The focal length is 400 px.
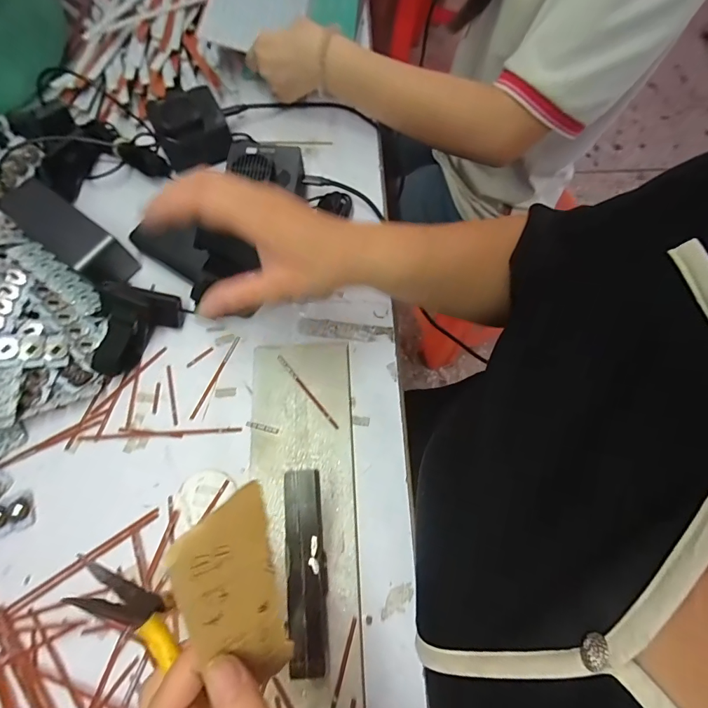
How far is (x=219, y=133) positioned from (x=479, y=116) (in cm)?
28.6

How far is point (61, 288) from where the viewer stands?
1.287 feet

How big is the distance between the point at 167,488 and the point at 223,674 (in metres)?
0.20

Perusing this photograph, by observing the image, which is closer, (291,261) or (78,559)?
(291,261)

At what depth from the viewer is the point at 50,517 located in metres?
0.35

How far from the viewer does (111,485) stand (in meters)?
0.35

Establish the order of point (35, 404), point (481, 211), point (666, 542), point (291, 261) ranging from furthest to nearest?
point (481, 211) > point (35, 404) > point (291, 261) > point (666, 542)

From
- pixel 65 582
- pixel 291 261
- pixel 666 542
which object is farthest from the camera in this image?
pixel 65 582

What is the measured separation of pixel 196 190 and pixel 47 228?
23.9 centimetres

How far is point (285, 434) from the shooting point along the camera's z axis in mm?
356

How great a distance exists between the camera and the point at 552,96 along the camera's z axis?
0.40 metres

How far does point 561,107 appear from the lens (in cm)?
41.2

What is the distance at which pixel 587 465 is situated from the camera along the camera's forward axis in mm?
199

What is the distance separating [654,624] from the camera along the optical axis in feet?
0.50

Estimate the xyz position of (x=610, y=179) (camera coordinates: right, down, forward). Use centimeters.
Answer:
(102.4, -69.4, 157.9)

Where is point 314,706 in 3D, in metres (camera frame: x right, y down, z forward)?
(-0.029, 0.258, 0.290)

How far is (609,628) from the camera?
166 millimetres

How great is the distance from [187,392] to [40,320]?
0.537ft

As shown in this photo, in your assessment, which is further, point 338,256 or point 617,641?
point 338,256

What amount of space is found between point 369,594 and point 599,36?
0.54 meters

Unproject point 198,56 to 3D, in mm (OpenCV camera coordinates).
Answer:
(-199, -380, 506)

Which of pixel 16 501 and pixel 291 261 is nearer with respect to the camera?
pixel 291 261
